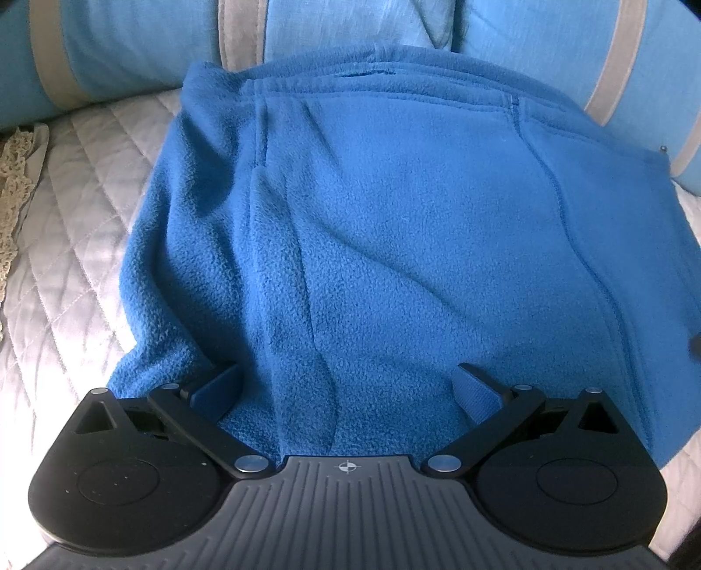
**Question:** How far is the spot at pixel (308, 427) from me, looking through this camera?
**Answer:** 117 mm

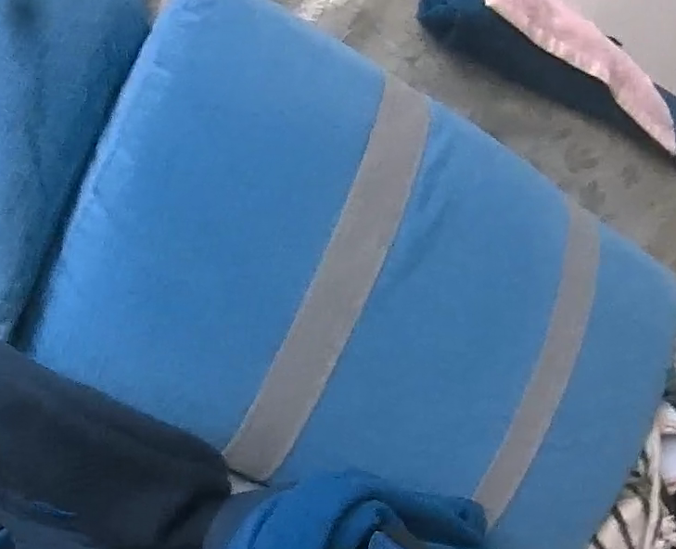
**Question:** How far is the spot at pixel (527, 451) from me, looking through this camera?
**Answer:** 565 mm

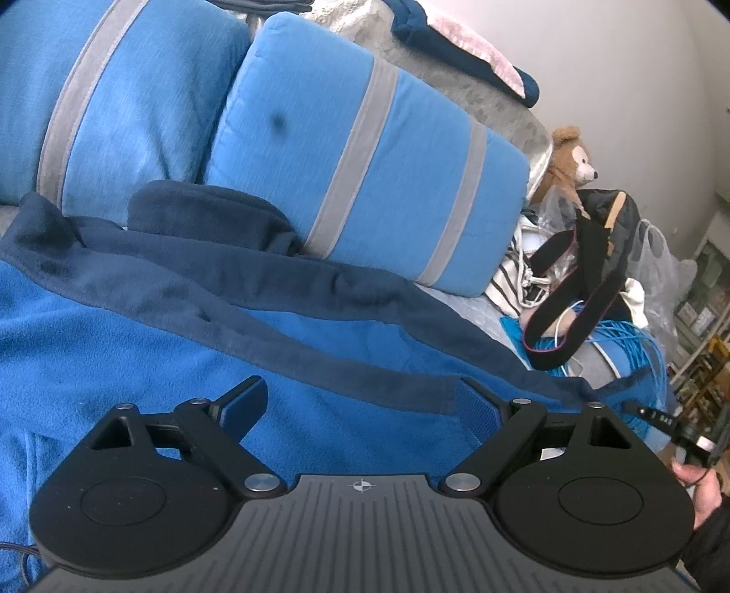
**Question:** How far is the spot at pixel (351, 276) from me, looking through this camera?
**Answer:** 434 mm

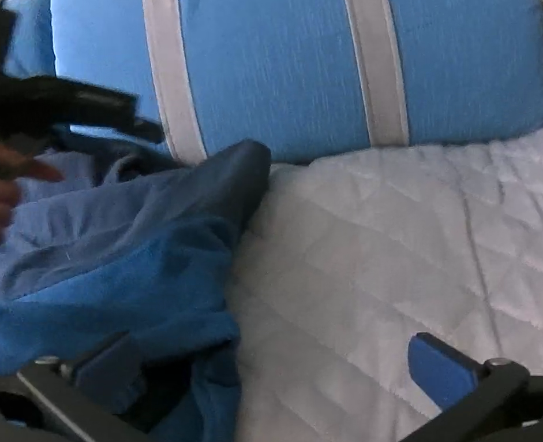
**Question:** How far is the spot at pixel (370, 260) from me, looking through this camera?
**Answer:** 299 mm

